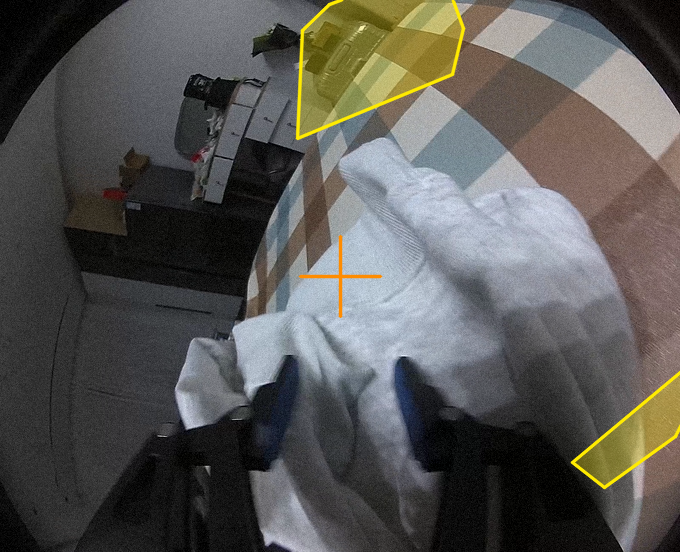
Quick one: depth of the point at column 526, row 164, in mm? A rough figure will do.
The camera is 98 millimetres from the point at column 526, row 164.
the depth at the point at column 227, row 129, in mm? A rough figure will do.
The depth is 1199 millimetres.
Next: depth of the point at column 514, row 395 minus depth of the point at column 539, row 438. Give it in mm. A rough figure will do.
The point at column 514, row 395 sits 28 millimetres further back.
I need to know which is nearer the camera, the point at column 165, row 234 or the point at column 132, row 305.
That would be the point at column 165, row 234.
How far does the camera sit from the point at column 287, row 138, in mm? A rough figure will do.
About 1352 millimetres from the camera.
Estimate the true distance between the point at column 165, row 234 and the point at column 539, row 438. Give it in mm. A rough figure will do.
It's about 2297 millimetres.
